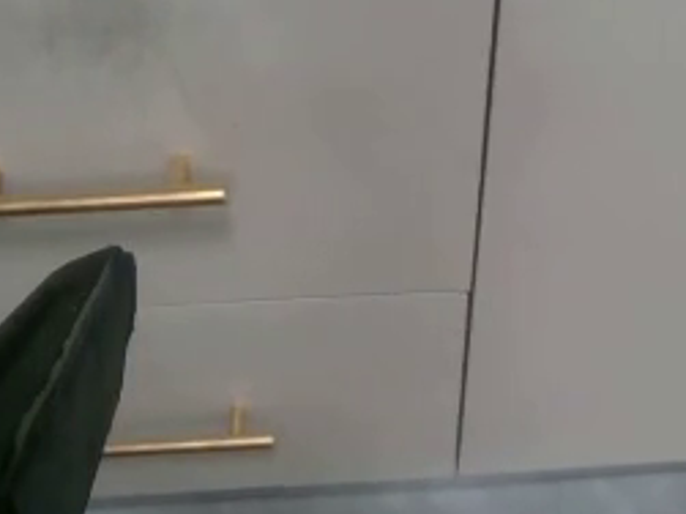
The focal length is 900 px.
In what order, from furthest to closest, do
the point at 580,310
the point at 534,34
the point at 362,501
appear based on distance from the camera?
the point at 362,501, the point at 580,310, the point at 534,34

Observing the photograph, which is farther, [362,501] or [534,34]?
[362,501]

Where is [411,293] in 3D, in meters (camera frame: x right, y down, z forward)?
(0.040, 0.022, 0.517)

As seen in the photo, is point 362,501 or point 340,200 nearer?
point 340,200

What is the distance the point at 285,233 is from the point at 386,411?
0.192 metres

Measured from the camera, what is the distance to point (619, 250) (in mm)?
496

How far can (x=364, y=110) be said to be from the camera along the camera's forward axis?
1.353 feet

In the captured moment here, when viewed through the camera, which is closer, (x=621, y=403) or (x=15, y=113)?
(x=15, y=113)

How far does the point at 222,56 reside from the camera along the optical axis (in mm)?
386

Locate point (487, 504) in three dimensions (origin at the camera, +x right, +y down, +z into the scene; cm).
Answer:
(12.5, 21.3, 75.4)

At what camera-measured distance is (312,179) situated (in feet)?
1.455

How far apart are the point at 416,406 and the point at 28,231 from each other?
27.8 centimetres

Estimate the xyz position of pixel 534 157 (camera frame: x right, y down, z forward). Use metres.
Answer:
(0.095, -0.049, 0.438)

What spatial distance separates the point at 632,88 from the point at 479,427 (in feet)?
1.002

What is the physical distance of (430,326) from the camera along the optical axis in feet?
1.775

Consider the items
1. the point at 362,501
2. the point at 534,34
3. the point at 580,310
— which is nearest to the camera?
the point at 534,34

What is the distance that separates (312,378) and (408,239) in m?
0.144

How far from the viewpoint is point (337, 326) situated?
53.7 centimetres

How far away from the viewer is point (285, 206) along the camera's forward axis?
1.504 feet

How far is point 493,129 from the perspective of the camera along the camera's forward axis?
0.424 meters

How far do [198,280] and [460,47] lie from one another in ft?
0.659

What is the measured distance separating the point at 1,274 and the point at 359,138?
213mm

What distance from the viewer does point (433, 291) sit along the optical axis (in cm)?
51.6
